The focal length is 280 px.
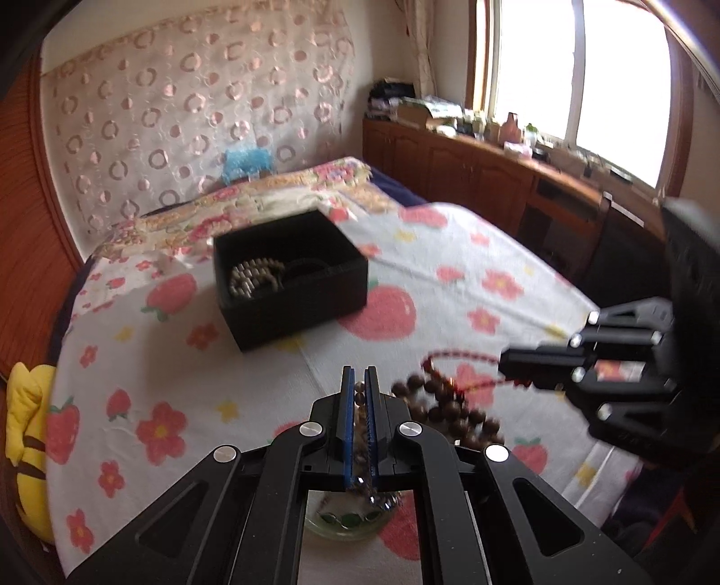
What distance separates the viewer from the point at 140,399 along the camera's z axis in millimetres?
182

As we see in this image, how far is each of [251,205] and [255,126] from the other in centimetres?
102.7

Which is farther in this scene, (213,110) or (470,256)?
(213,110)

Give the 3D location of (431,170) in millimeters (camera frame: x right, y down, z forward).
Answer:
(455, -859, 1568)

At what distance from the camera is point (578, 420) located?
173 millimetres

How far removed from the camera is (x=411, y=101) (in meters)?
1.419

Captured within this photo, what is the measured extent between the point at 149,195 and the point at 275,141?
1.017 m

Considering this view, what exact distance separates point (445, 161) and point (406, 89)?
84.2 cm

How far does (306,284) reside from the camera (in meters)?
0.214

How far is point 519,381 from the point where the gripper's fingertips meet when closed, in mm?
93

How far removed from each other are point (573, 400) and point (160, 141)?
217.5 cm

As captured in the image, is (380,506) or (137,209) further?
(137,209)

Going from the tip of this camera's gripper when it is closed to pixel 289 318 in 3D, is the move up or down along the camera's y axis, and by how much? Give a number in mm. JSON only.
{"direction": "up", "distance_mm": 25}

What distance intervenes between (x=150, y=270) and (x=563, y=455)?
1.102 m

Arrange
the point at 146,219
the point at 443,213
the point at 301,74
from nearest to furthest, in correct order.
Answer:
the point at 443,213, the point at 146,219, the point at 301,74

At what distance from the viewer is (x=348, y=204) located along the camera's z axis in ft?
3.535

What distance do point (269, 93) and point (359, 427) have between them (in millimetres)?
2139

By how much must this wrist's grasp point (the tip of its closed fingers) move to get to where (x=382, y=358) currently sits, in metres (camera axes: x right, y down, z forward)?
(0.019, 0.009, 0.099)

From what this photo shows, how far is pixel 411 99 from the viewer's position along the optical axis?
143.1cm

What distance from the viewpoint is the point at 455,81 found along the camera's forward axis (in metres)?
1.422

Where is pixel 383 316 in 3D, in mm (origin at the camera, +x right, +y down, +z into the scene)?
(23, 10, 264)

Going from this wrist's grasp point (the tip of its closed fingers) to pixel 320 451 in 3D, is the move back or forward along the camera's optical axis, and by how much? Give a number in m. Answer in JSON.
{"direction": "back", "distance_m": 0.056}

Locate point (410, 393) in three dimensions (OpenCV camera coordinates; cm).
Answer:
(3.8, 6.6, 19.9)

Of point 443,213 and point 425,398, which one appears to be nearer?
point 425,398

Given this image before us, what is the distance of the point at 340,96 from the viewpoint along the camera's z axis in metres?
1.673

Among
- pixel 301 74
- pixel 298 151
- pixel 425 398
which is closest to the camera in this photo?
pixel 425 398

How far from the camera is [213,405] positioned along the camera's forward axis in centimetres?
19.0
